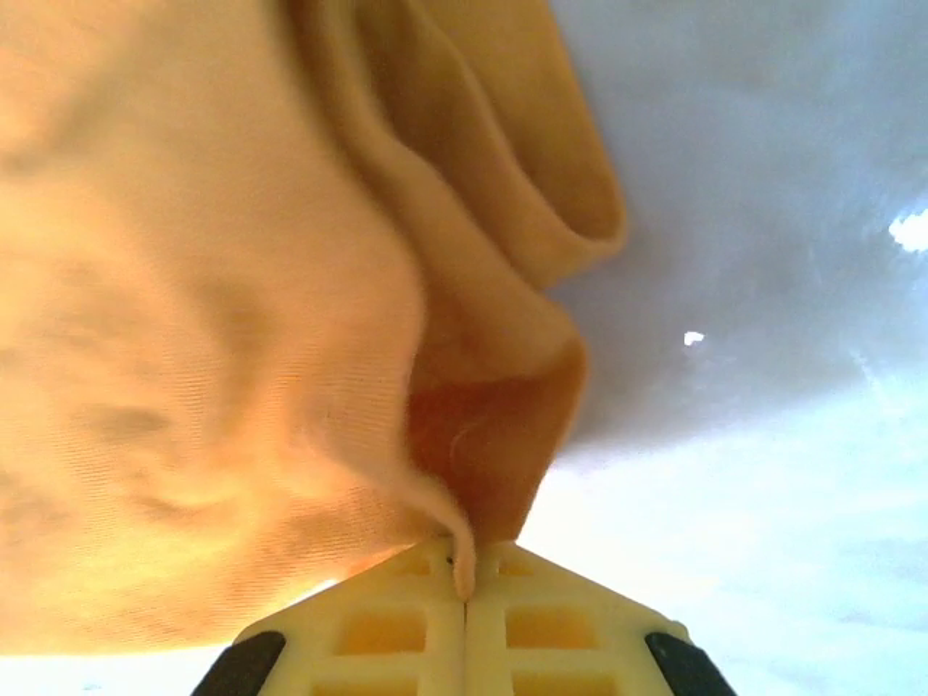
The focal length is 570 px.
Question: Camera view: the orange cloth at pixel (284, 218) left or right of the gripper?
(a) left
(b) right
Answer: (a) left

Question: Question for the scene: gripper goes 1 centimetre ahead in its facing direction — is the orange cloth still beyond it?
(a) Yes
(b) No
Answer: (a) Yes

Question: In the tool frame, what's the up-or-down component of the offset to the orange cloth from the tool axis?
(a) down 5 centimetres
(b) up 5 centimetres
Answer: (b) up 5 centimetres

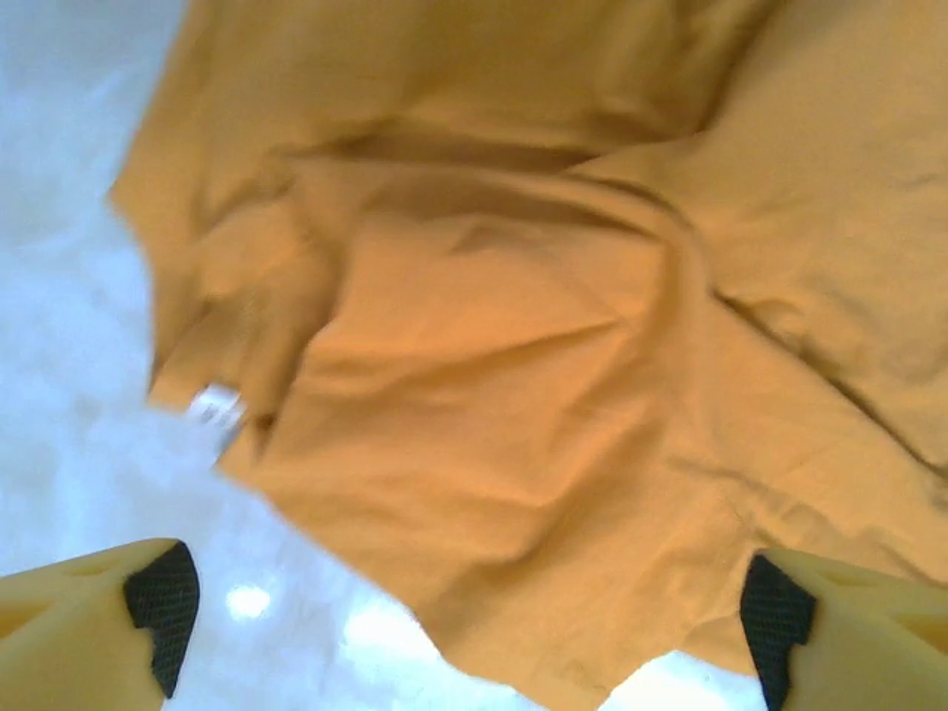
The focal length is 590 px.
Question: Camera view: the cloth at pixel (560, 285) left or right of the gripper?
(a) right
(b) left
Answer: (a) right

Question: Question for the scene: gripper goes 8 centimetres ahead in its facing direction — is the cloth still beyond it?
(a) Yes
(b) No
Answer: (a) Yes

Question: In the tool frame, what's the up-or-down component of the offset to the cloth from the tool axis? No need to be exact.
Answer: Up 1 centimetre

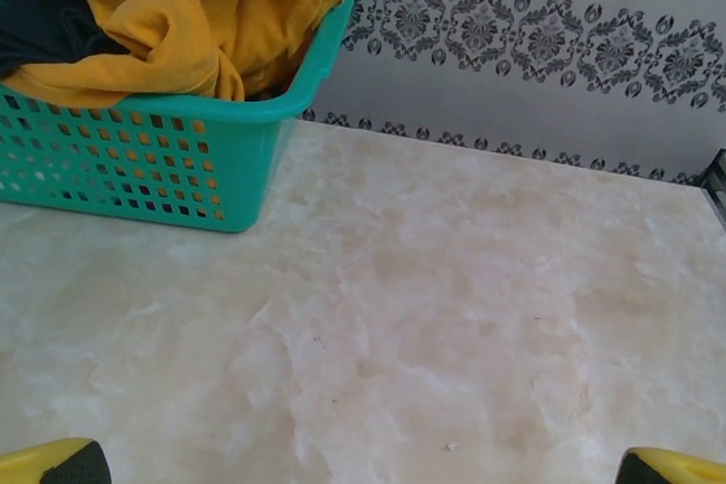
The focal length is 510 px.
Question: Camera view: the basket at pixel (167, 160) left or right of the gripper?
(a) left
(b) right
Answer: (a) left

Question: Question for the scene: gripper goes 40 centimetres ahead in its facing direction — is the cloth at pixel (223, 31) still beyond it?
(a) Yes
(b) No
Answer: (b) No

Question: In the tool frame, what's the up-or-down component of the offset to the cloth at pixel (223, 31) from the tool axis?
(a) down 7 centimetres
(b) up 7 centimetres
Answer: (b) up 7 centimetres

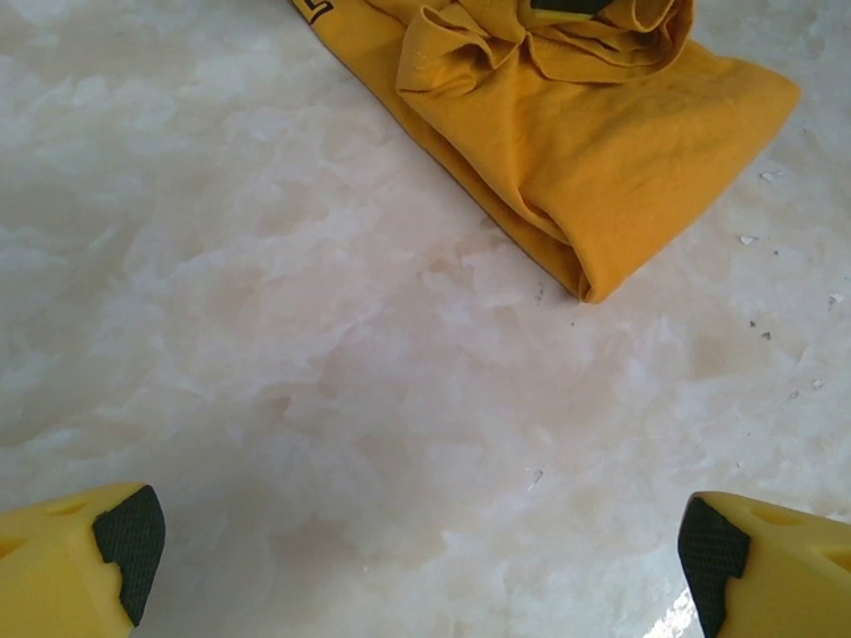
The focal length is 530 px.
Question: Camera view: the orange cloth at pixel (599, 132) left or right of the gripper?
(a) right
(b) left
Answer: (a) right

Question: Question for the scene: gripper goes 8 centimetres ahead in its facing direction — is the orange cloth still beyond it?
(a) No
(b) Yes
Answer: (b) Yes

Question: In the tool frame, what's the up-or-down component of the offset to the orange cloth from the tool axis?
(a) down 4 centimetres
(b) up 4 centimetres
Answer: (b) up 4 centimetres

